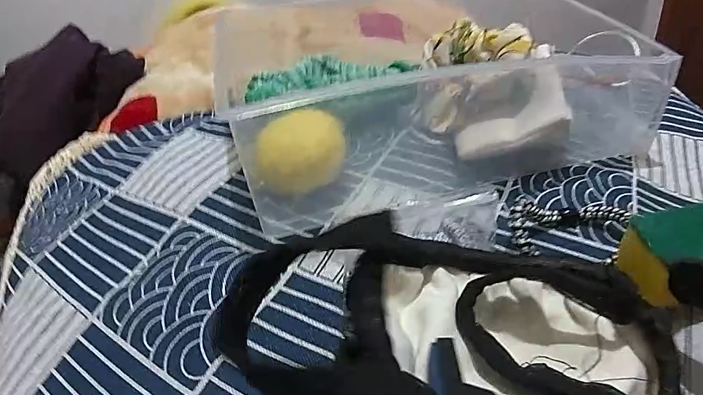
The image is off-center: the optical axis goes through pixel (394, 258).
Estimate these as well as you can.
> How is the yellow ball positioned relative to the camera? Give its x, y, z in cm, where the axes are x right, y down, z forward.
[-4.0, -3.9, 18.0]
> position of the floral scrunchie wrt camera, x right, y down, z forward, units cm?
[4.9, -11.9, 25.0]
